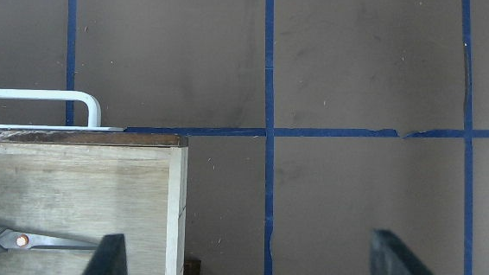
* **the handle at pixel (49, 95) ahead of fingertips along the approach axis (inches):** 7.2
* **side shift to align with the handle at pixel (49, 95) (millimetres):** left: 153
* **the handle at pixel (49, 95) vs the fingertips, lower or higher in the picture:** higher
